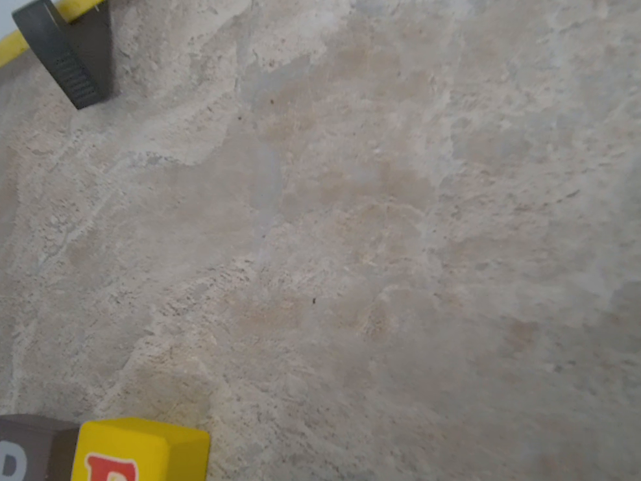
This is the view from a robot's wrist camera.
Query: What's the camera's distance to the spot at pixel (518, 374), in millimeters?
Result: Around 103mm
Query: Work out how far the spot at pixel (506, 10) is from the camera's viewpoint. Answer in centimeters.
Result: Around 12.7cm
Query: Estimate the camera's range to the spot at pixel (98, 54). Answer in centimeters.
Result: Around 16.6cm
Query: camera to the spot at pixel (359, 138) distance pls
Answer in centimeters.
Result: Around 13.3cm
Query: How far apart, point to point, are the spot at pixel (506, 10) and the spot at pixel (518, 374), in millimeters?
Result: Around 93mm
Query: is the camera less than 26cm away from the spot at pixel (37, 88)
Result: Yes
